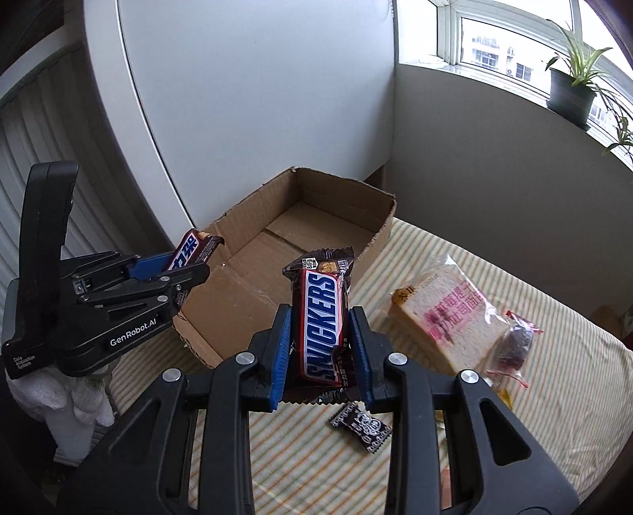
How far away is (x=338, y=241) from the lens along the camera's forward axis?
311mm

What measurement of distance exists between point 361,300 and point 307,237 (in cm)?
11.2

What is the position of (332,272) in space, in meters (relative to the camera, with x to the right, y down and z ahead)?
(0.008, 0.011, 0.123)

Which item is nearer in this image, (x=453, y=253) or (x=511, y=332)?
(x=511, y=332)

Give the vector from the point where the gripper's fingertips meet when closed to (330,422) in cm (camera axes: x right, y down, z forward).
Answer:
(0.9, 11.2, 4.2)

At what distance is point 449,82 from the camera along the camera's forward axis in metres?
0.439

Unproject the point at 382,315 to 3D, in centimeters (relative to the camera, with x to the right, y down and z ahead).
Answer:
(6.8, 6.8, 24.2)

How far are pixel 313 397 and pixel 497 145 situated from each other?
67.6 centimetres

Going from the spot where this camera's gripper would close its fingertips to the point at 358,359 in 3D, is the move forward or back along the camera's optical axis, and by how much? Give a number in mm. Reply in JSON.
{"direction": "back", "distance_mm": 45}

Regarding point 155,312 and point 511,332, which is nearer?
point 155,312

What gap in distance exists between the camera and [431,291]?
0.210 meters

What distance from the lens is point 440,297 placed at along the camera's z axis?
0.673ft

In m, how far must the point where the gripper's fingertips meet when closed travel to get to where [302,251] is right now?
0.182

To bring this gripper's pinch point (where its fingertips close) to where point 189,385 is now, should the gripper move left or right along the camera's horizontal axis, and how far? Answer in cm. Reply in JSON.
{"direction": "left", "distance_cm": 4.4}

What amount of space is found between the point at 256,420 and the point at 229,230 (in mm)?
220

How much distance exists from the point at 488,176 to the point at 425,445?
70.4cm

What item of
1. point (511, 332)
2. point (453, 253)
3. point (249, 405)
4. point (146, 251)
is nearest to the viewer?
point (249, 405)

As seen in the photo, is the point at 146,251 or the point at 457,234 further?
the point at 457,234

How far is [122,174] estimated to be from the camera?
0.270m

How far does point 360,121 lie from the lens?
1.662 feet

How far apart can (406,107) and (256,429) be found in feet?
2.476

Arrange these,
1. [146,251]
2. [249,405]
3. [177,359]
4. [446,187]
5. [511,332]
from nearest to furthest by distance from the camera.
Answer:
1. [249,405]
2. [511,332]
3. [177,359]
4. [146,251]
5. [446,187]

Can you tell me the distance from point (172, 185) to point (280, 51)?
0.244m

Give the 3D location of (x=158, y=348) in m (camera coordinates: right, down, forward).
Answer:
(-0.187, 0.115, 0.224)

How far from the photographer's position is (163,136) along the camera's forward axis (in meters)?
0.212

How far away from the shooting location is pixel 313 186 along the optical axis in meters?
0.342

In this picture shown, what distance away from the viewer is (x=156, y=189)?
0.753 ft
